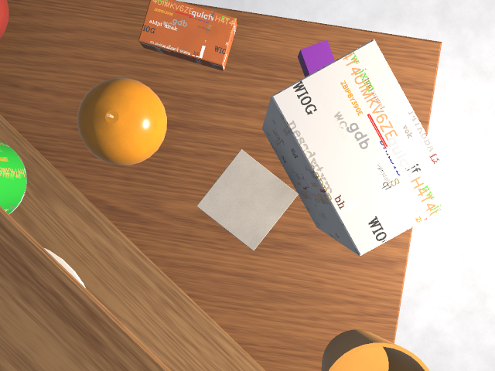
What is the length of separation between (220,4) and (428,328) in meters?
0.94

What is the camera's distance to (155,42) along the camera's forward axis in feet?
1.37

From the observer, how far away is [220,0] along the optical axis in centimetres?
118.5

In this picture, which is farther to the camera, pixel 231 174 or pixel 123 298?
pixel 123 298

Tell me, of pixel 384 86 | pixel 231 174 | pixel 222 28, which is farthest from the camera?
pixel 222 28

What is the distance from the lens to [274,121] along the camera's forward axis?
0.32 meters

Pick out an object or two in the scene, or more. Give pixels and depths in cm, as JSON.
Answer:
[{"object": "cube", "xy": [247, 199], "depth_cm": 38.5}]

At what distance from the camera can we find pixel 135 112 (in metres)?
0.38

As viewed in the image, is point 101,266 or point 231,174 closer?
point 231,174

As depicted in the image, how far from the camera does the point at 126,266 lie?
0.44m

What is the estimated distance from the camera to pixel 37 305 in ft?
0.93

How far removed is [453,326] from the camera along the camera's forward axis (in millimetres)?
1193

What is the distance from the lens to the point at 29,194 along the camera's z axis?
0.44m

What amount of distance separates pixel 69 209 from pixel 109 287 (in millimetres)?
79

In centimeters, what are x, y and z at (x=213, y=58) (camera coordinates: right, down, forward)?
(-2.9, -10.9, 41.8)

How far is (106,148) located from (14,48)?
0.15m

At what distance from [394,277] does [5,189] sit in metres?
0.34

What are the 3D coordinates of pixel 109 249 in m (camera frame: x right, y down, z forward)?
(-0.124, 0.057, 0.437)
